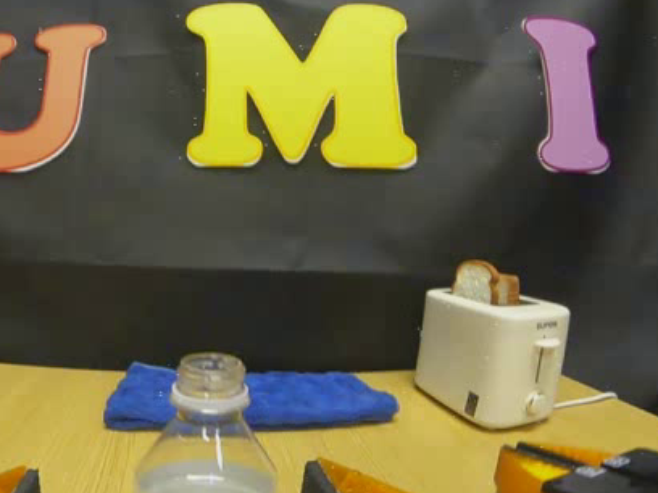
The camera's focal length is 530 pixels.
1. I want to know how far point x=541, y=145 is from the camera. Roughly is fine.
That's 80 cm.
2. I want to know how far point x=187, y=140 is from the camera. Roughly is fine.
That's 71 cm.
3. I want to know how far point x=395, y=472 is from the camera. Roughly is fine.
That's 45 cm.
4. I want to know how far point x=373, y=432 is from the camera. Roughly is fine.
That's 54 cm.
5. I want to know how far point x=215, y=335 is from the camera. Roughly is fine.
That's 72 cm.
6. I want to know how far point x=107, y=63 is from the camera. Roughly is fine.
That's 69 cm.
